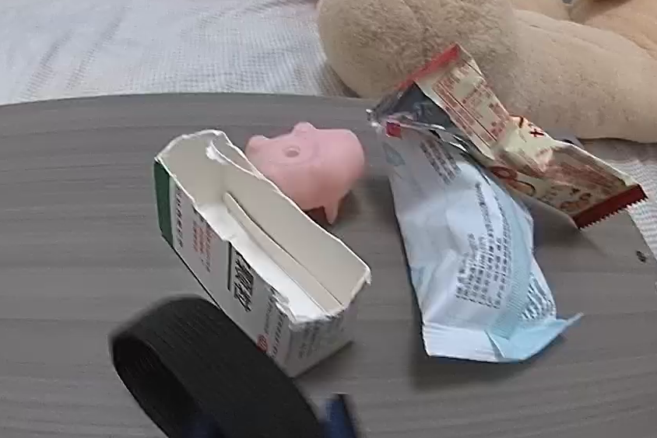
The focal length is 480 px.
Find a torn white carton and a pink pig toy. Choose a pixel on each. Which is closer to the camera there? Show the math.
Torn white carton: at (284, 277), depth ≈ 12.7 cm
Pink pig toy: at (314, 165), depth ≈ 17.2 cm
Depths: 12.7 < 17.2
Closer to the camera: torn white carton
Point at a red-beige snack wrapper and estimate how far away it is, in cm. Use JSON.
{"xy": [448, 98], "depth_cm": 15.6}
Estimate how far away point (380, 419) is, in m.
0.14
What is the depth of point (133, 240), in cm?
17.9
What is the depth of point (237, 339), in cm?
11.5
